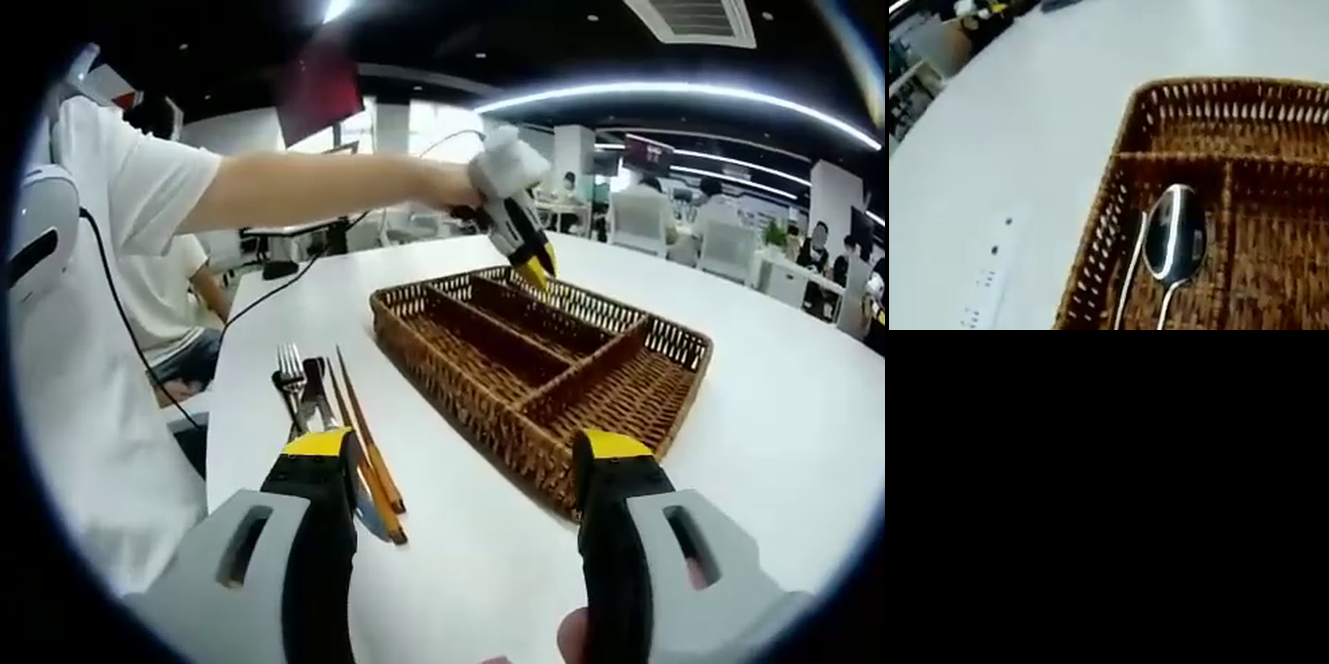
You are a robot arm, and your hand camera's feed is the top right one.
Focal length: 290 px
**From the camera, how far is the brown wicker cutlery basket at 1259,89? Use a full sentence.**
From where the picture was taken, the brown wicker cutlery basket at 1259,89 is about 224 mm away.

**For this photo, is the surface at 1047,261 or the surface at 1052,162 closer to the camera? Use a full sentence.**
Between the surface at 1047,261 and the surface at 1052,162, the one closer to the camera is the surface at 1047,261.

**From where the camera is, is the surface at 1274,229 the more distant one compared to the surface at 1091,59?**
No

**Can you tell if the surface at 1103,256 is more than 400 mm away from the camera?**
No

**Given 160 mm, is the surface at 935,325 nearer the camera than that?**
No

